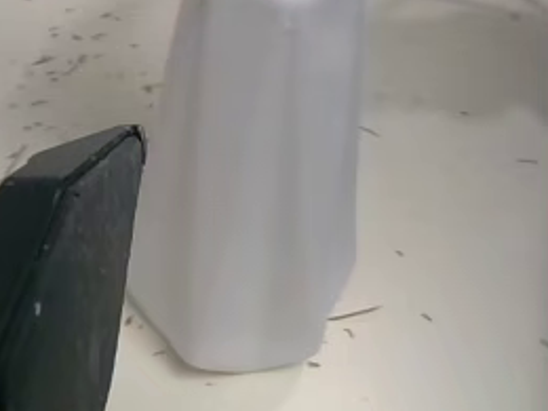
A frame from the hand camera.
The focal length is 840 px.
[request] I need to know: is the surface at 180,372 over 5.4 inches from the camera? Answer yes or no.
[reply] Yes
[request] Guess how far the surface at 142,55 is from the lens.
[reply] About 15 inches
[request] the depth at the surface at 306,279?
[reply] About 10 inches
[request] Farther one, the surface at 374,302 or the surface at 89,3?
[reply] The surface at 89,3
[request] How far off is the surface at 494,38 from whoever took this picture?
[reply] About 16 inches
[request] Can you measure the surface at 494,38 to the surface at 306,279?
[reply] About 9 inches
